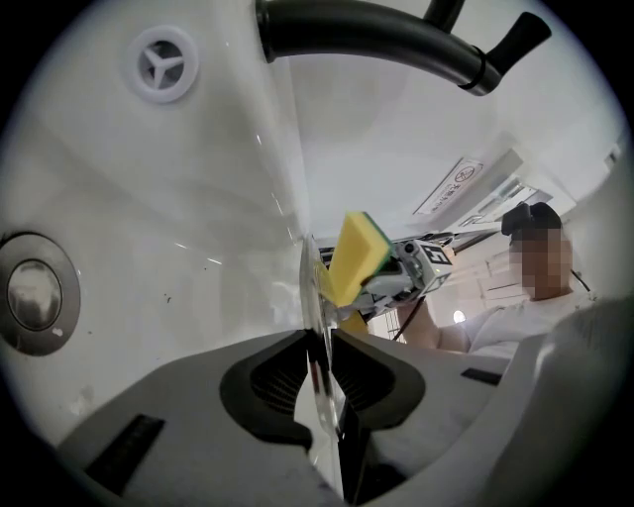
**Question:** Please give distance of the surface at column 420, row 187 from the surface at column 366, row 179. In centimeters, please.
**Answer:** 17.4

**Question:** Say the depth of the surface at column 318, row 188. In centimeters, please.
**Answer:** 27.6

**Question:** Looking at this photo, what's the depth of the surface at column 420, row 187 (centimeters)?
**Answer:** 32.1

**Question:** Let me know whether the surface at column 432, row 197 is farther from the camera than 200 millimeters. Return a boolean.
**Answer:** True

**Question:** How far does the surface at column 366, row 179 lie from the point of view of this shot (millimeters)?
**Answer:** 274

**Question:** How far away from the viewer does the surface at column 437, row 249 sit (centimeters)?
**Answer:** 24.2

